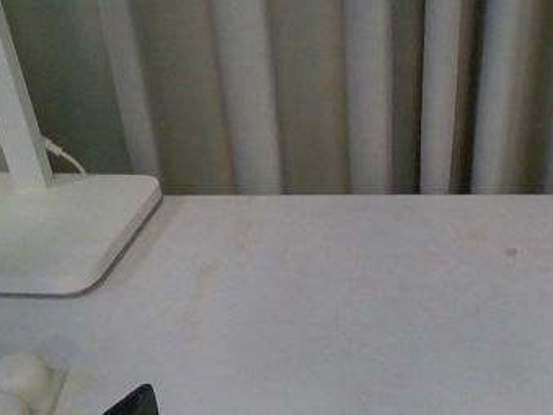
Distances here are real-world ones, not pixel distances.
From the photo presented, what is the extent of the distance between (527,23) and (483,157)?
114mm

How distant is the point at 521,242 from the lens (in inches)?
18.38

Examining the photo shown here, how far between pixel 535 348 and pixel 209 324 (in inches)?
7.81

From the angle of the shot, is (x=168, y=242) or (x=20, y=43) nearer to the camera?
(x=168, y=242)

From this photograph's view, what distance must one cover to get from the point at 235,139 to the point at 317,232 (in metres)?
0.137

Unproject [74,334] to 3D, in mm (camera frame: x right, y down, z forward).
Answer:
(-124, 79, 413)

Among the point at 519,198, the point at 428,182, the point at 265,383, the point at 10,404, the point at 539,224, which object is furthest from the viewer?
the point at 428,182

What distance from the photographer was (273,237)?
19.78 inches

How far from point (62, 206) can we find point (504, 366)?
36.4cm

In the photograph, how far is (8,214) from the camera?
1.759 feet

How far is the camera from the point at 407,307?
1.332ft

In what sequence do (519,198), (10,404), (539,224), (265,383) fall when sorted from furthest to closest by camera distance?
(519,198) → (539,224) → (265,383) → (10,404)

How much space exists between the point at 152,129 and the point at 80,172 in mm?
90

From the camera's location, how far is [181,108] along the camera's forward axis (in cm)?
60.2

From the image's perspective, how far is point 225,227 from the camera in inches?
20.67

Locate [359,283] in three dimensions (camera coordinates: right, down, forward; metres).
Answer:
(0.057, 0.052, 0.436)

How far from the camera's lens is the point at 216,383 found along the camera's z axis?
0.360 m

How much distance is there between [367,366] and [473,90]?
29.0cm

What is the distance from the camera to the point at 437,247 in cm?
47.0

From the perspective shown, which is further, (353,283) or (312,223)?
(312,223)

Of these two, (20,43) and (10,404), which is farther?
(20,43)

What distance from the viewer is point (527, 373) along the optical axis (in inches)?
13.42

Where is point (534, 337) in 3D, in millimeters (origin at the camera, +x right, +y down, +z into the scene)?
(153, 77, 367)
